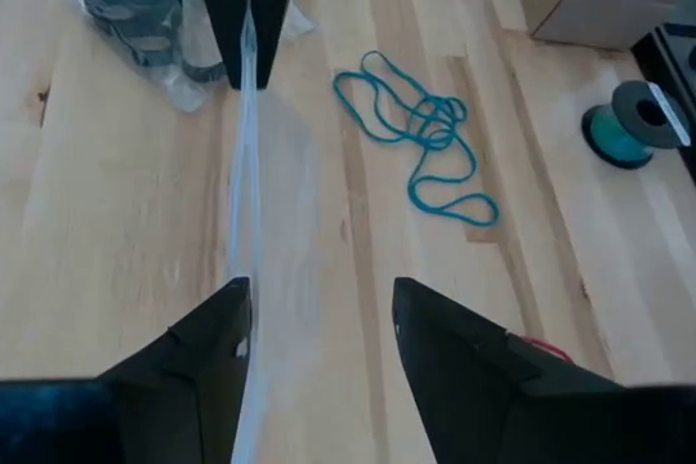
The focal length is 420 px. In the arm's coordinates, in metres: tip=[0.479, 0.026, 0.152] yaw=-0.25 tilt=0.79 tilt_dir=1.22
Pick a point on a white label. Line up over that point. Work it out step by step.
White label: pixel (659, 96)
Where the gripper would land: (280, 368)
Offset right in the image ≈ 0.314 m
Offset up in the image ≈ 0.220 m
Image right, in the arm's axes = (cos(yaw), sin(yaw)) = (cos(-0.25), sin(-0.25)) = (0.969, -0.247)
Image up, in the arm's axes = (-sin(yaw), cos(yaw)) = (0.247, 0.969)
Move = offset right * image right + offset up * image up = 0.314 * (0.969, -0.247) + 0.220 * (0.247, 0.969) = (0.359, 0.136) m
Goal = tip + move = (0.479, 0.026) + (0.359, 0.136) = (0.838, 0.162) m
Distance to move = sqrt(0.359^2 + 0.136^2) = 0.384 m
Lined up before the move (within 0.02 m)? 0.384 >= 0.02, so no
